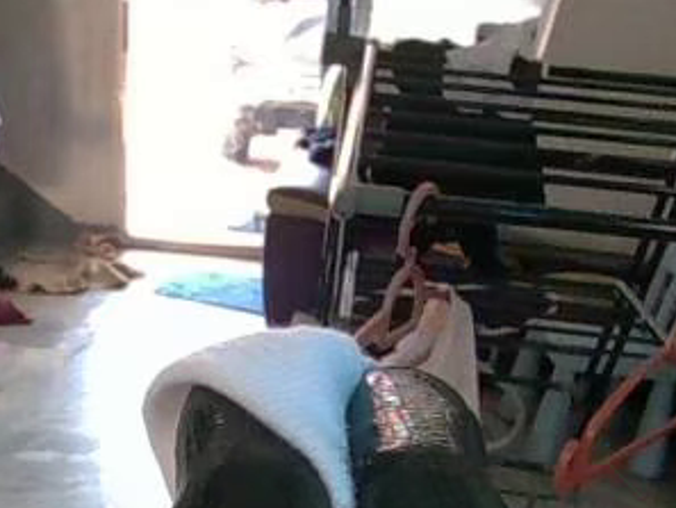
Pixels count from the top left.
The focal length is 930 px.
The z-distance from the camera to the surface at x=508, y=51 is 1.37m.
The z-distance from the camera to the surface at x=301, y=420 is 0.08m.
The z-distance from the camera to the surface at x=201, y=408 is 0.08m.
